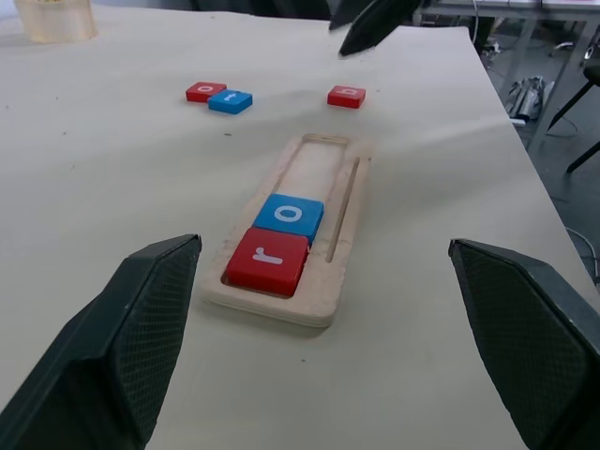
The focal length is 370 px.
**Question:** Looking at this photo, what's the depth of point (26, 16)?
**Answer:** 50.7 centimeters

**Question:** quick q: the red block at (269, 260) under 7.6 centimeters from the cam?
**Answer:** no

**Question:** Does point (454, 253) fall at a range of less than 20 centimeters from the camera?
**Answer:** yes

